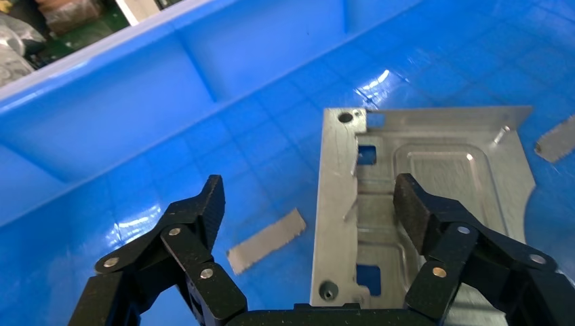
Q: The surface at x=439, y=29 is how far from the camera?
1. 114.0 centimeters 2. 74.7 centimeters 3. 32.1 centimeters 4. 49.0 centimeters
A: 3
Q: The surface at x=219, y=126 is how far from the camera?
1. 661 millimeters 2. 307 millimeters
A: 2
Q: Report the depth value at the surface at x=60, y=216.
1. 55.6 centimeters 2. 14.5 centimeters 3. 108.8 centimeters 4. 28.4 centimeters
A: 4
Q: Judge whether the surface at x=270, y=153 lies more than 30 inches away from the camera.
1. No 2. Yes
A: 1
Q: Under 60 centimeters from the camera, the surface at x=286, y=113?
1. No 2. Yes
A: 2
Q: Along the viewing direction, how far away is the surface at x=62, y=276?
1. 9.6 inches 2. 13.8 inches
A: 1
